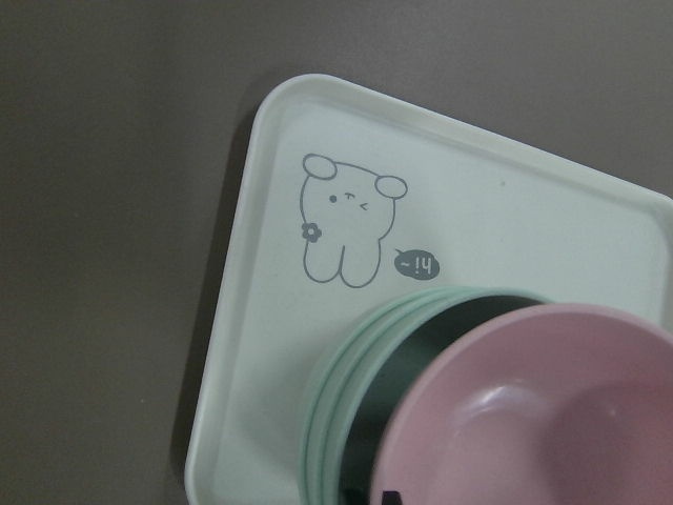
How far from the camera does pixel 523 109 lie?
0.30 metres

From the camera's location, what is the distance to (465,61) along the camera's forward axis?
281 mm

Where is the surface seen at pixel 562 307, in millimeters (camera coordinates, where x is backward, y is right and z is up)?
(-173, 80, -19)

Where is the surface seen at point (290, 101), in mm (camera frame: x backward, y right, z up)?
(-238, -22, 75)

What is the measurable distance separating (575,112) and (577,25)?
0.183ft

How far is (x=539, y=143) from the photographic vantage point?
0.30 m

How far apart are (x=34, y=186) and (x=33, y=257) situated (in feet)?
0.10

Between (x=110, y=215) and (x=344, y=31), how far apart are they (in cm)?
14.8

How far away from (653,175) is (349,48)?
0.23 meters

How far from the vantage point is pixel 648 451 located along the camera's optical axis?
7.49 inches

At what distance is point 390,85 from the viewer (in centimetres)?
26.3

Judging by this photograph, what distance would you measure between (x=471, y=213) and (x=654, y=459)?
14.6 cm

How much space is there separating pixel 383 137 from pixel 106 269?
150 mm

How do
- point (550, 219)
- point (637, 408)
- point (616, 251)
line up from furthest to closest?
point (616, 251) > point (550, 219) > point (637, 408)

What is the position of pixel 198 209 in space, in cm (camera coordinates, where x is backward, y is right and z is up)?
(-22.6, -6.4, 2.1)

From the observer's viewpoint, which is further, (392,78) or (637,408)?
(392,78)

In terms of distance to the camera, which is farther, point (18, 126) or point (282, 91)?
point (282, 91)

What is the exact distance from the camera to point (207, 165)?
22.8 cm

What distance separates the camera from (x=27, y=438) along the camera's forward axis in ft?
0.66

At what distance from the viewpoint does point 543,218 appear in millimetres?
299

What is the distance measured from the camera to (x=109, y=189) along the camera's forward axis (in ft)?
0.70

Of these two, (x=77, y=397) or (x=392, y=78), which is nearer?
(x=77, y=397)

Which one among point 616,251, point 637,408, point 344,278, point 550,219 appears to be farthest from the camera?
point 616,251
